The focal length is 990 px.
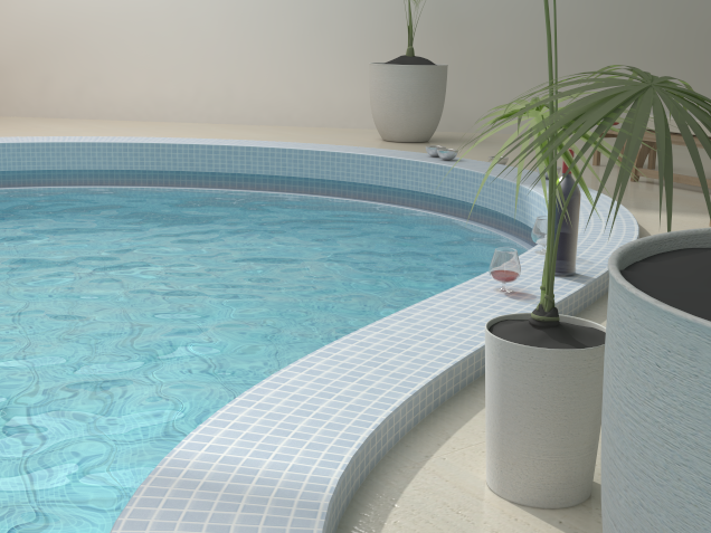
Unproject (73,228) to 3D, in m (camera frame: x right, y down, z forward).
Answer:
(-1.64, -0.22, 5.70)

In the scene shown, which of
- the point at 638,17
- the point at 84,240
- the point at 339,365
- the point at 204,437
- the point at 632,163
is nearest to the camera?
the point at 632,163

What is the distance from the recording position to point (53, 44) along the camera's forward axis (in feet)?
31.2

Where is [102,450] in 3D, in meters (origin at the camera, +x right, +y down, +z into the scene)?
(-0.70, 0.51, 2.74)

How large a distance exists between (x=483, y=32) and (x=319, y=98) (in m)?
1.64

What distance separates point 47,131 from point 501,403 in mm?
7321

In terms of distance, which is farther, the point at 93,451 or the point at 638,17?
the point at 638,17

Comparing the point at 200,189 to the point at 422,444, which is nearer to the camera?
the point at 422,444

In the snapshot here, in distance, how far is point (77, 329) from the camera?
12.5ft

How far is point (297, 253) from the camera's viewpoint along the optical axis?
523 centimetres

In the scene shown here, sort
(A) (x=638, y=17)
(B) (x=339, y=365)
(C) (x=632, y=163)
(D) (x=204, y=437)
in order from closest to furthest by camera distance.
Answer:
1. (C) (x=632, y=163)
2. (D) (x=204, y=437)
3. (B) (x=339, y=365)
4. (A) (x=638, y=17)

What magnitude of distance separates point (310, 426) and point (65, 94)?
27.2ft

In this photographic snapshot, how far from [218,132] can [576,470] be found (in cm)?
717

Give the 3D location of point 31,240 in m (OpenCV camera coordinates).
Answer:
(-1.76, -0.14, 5.35)

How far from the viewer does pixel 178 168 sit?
7.17 meters

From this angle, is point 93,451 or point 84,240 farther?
point 84,240

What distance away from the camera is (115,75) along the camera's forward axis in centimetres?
952

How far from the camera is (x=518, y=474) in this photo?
193 centimetres

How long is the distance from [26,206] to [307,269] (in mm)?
2454

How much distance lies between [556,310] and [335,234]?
3.86 meters

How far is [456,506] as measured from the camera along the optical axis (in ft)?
6.32

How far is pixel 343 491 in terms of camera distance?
1.87 metres

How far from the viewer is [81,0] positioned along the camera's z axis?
940cm
